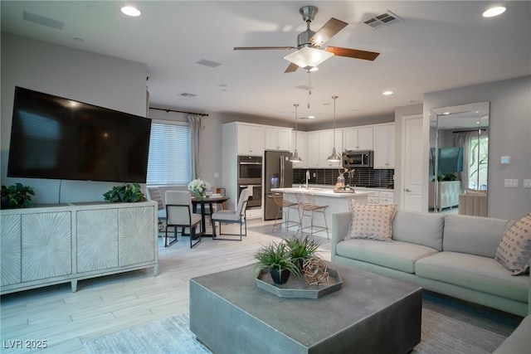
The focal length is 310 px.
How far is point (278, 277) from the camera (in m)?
2.233
